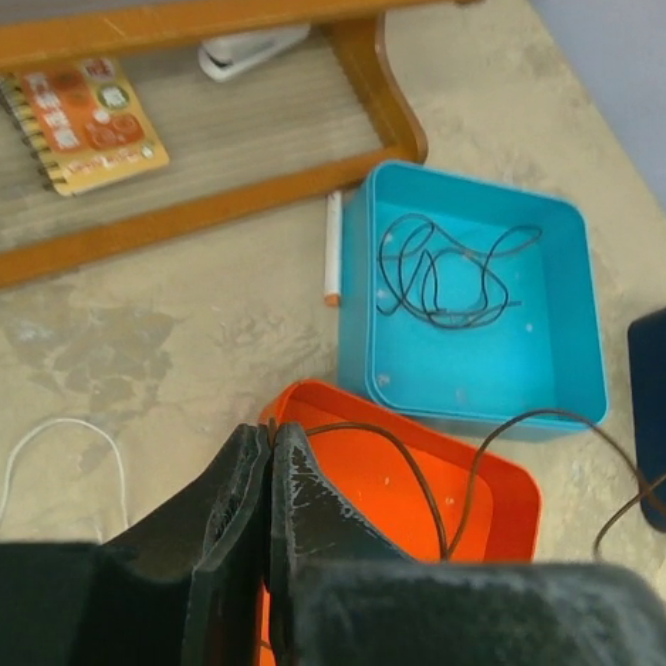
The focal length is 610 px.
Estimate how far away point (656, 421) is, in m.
0.484
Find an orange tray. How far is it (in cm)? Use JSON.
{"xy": [364, 466], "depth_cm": 42.5}
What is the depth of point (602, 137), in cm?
60.5
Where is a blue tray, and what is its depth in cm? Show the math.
Position in the image: (469, 377)
Edge pixels: (342, 294), (594, 301)
Span in pixels = sqrt((594 - 342)^2 + (301 - 294)^2) = 252 px
Physical span ≈ 19.6 cm
Distance = focal length * physical span / span in pixels = 610 * 19.6 / 252 = 47.4 cm
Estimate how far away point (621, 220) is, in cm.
57.5
